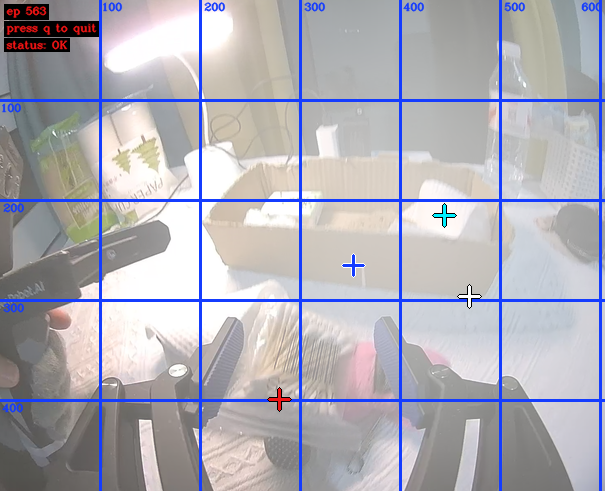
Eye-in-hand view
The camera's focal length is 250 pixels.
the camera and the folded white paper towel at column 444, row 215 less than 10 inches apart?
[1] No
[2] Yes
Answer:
[2]
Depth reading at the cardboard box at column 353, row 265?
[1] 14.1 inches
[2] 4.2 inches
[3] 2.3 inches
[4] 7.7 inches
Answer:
[4]
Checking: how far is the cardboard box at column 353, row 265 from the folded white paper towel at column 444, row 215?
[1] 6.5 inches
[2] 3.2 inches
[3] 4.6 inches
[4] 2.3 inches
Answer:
[2]
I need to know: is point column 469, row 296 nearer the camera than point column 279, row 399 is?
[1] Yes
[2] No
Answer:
[2]
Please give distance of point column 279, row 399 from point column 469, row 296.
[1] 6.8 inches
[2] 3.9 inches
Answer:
[1]
